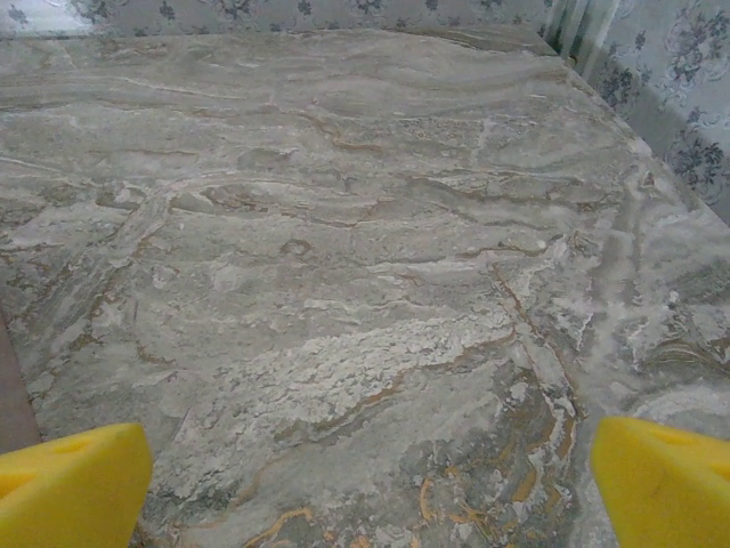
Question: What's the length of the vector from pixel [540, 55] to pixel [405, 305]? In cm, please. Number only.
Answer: 28.9

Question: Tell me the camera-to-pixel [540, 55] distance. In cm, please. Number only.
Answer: 36.9

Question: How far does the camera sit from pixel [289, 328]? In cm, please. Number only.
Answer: 18.9

